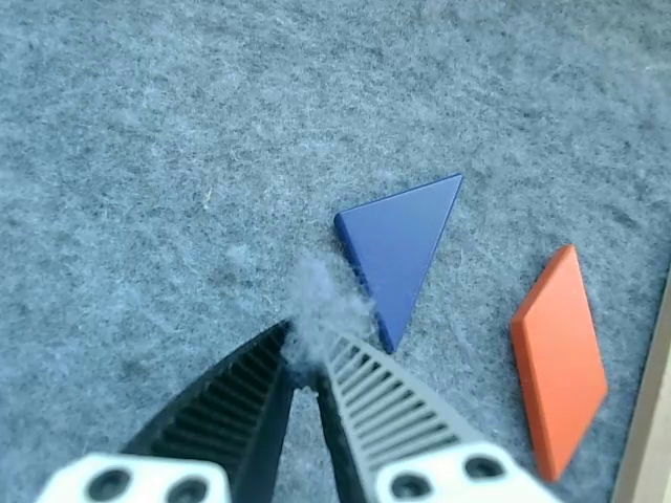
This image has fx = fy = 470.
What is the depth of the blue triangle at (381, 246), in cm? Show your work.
True span ≈ 3.1 cm
Opposite edges: (335, 229), (430, 265)
Apparent span = sqrt((430 - 335)^2 + (265 - 229)^2) = 102 px
Depth = focal length * true span / apparent span = 470 * 3.1 / 102 = 14.3 cm
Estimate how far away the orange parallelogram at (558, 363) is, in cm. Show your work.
True span ≈ 2.7 cm
Opposite edges: (517, 372), (601, 355)
Apparent span = sqrt((601 - 517)^2 + (372 - 355)^2) = 86 px
Depth = focal length * true span / apparent span = 470 * 2.7 / 86 = 14.8 cm
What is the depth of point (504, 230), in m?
0.161
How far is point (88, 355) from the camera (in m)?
0.134
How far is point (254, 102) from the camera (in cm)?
15.9
